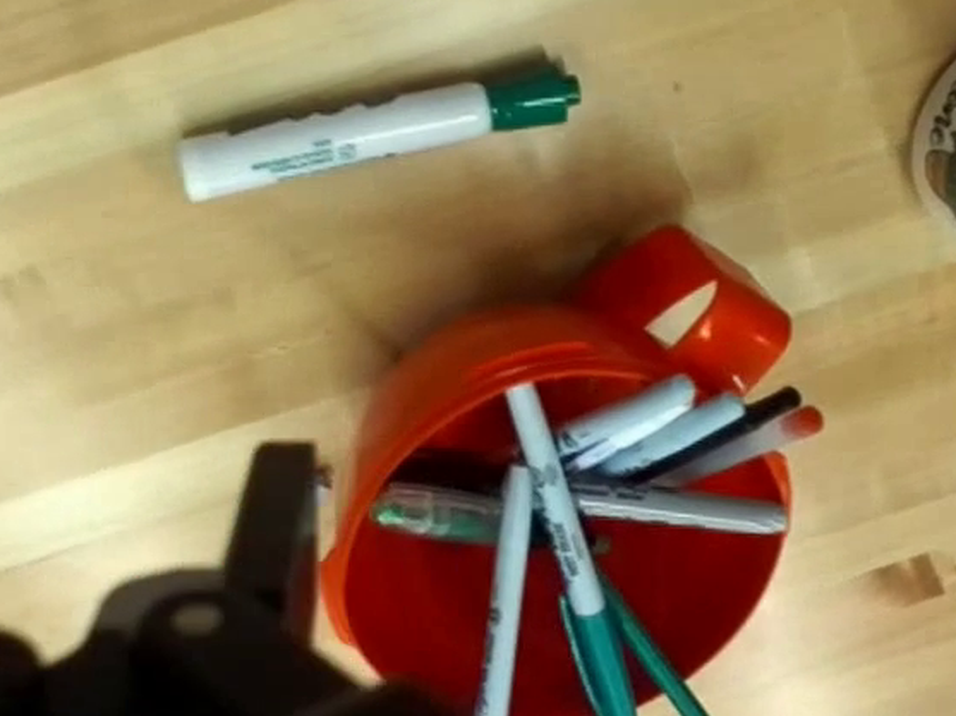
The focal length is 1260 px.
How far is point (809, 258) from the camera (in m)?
0.43
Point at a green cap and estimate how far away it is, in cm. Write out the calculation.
Pixel: (531, 102)
Opposite edges: (491, 106), (579, 92)
Span in the image = sqrt((579 - 491)^2 + (106 - 92)^2) = 89 px
True span ≈ 2.6 cm
Depth = focal length * true span / span in the image = 1260 * 2.6 / 89 = 36.8 cm
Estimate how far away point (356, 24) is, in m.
0.37
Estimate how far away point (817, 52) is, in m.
0.39
